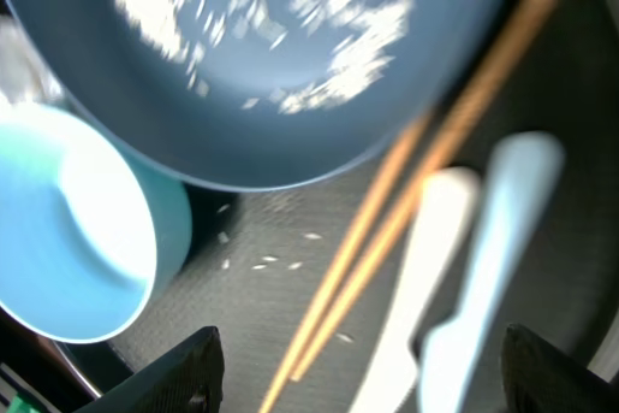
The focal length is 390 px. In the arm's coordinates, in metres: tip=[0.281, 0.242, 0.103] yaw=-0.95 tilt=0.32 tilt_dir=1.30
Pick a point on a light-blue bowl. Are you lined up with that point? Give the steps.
Light-blue bowl: pixel (85, 216)
Spot straight below the gripper: (405, 248)
Gap right in the picture ≈ -0.196 m
Gap up in the picture ≈ 0.008 m
Picture right, in the arm's axes = (cos(yaw), sin(yaw)) = (cos(-0.95), sin(-0.95)) = (0.582, -0.813)
Picture up, in the arm's axes = (-sin(yaw), cos(yaw)) = (0.813, 0.582)
Move = gap right * picture right + gap up * picture up = -0.196 * (0.582, -0.813) + 0.008 * (0.813, 0.582) = (-0.108, 0.164) m
Target = tip + move = (0.281, 0.242) + (-0.108, 0.164) = (0.173, 0.406) m
Length of the move = sqrt((-0.108)^2 + 0.164^2) = 0.196 m
Lined up (within 0.02 m)? 0.196 >= 0.02, so no
